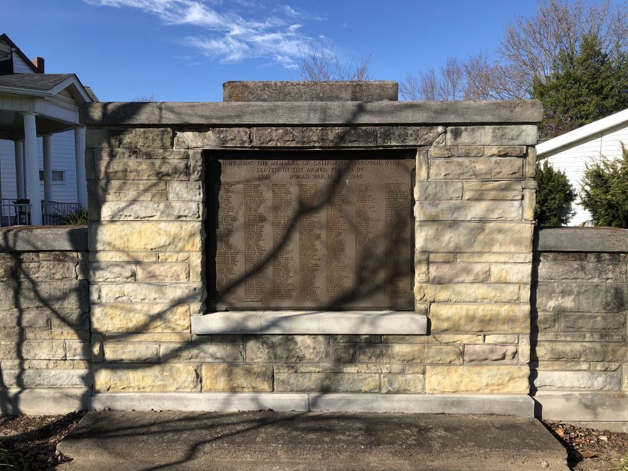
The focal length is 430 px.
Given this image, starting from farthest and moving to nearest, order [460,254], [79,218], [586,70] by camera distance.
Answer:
[586,70]
[79,218]
[460,254]

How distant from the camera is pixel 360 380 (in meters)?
3.82

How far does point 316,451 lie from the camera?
10.6ft

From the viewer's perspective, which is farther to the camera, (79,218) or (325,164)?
(79,218)

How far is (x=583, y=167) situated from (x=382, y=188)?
10555mm

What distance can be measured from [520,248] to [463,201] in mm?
631

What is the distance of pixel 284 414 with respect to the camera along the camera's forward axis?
12.3 ft

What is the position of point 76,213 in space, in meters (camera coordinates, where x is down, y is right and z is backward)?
(-0.62, -6.57, -12.00)

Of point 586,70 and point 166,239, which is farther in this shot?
point 586,70

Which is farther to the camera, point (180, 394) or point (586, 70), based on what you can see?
point (586, 70)

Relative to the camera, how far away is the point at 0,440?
3.56 metres

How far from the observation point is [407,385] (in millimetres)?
3820

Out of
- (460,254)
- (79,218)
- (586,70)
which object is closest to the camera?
(460,254)

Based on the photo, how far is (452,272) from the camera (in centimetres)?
377

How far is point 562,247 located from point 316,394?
2510 mm

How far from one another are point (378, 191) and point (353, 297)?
3.20ft

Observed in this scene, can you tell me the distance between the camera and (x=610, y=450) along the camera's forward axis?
3557 mm

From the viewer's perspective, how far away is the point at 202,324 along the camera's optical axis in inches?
149

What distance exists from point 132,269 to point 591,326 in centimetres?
409

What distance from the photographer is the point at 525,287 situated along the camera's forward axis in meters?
3.75

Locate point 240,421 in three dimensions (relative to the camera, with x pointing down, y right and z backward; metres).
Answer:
(1.55, -0.61, -3.64)

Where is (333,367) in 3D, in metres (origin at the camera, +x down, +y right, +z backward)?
(1.16, 0.17, -3.82)

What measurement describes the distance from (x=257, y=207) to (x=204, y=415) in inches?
73.0
